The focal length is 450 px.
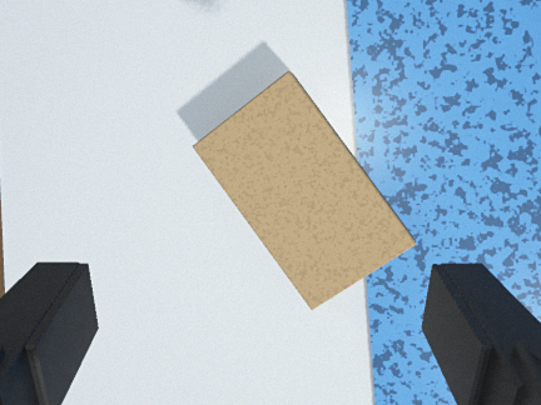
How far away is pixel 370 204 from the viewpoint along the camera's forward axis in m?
0.21

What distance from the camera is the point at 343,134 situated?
0.749 feet

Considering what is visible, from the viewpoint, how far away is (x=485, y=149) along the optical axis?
0.707 ft

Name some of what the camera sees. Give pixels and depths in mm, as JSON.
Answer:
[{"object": "box", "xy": [303, 191], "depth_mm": 215}]

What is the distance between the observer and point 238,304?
25.6 centimetres

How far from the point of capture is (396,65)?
8.47 inches
